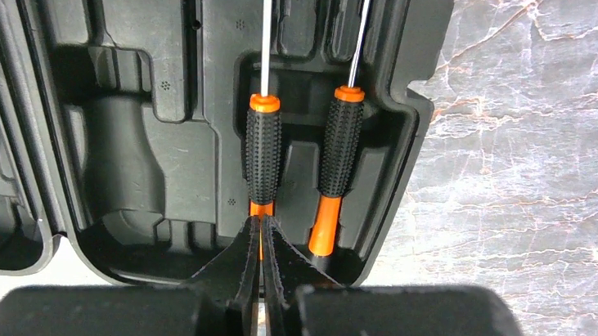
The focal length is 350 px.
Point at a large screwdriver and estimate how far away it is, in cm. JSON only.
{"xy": [262, 148], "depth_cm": 13.2}
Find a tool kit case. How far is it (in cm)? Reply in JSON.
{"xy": [88, 82], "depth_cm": 14.9}
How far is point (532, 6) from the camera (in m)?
0.13
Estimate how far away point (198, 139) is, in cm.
15.2
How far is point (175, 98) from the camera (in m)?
0.14
